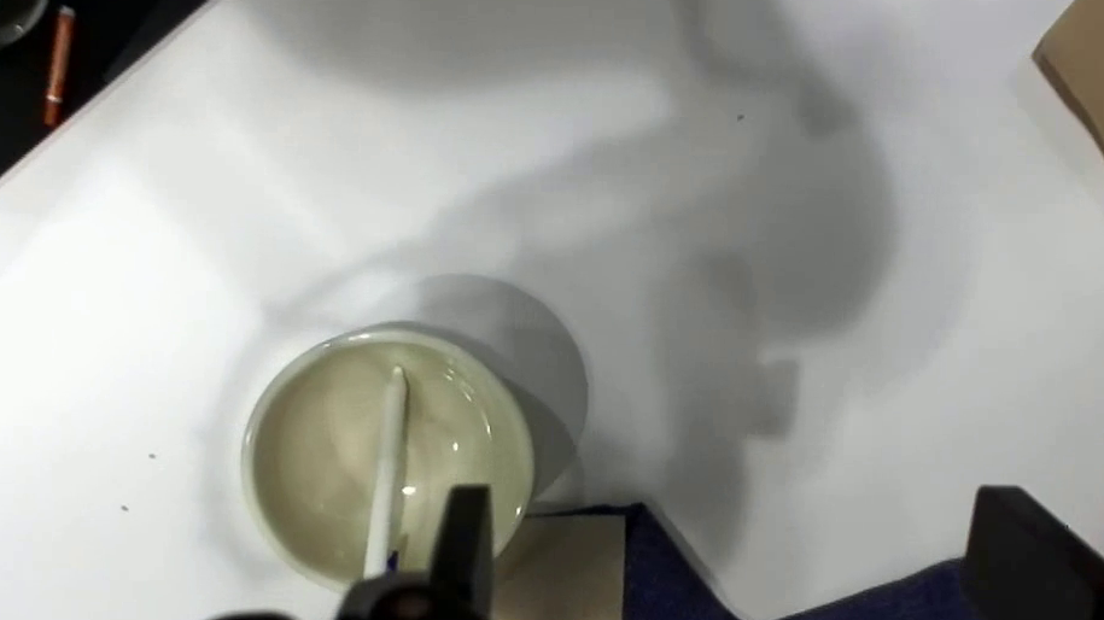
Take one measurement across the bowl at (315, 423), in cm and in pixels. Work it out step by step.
Physical size ≈ 12.3 cm
Edge pixels: (244, 482), (525, 423)
Size in pixels = √((525 - 244)² + (482 - 423)²) = 287 px
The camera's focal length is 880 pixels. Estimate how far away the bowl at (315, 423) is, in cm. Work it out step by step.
Depth = focal length · physical size / size in pixels = 880 · 12.3 / 287 = 37.7 cm
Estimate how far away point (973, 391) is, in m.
0.511
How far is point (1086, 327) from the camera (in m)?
0.511
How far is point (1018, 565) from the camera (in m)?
0.141
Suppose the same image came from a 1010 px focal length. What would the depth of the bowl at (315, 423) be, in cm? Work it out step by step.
Depth = focal length · physical size / size in pixels = 1010 · 12.3 / 287 = 43.3 cm
